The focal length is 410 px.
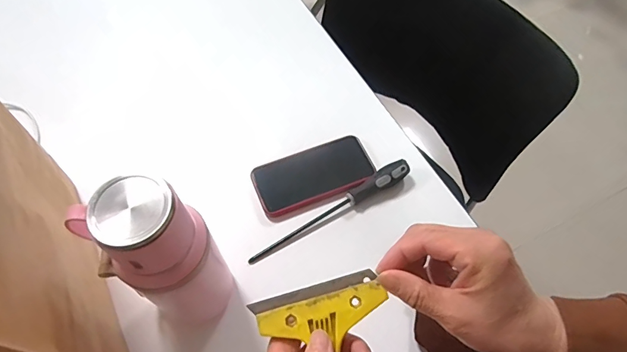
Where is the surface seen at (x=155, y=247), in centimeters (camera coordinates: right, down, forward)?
(-12.4, 5.6, 32.4)

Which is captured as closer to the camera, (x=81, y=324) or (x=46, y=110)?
(x=81, y=324)

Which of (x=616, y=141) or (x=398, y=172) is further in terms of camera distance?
(x=616, y=141)

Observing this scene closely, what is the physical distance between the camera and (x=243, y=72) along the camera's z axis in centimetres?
69.7

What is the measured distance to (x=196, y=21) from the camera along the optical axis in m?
0.763

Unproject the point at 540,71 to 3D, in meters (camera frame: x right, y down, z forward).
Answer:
(0.339, -0.156, 0.619)

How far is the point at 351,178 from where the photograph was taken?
0.554 m

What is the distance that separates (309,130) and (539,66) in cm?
35.5

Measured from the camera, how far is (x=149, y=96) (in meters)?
0.677

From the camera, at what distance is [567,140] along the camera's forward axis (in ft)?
5.555

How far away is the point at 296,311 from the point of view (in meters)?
0.310

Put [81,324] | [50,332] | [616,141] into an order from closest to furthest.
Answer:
[50,332], [81,324], [616,141]

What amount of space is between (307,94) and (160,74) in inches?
10.02

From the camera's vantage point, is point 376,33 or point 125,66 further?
point 376,33

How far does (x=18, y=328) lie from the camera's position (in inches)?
10.42

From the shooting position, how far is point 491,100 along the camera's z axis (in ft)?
2.361

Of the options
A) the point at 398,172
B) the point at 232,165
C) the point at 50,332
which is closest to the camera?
the point at 50,332

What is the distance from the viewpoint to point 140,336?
466 millimetres

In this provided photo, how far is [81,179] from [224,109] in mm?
229

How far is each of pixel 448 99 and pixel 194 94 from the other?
0.468 metres

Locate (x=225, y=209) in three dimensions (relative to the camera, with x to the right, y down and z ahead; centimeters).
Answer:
(-11.8, 4.5, 55.2)

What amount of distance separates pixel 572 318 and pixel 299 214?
32.7 cm

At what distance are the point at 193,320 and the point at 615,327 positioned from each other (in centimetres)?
37.3
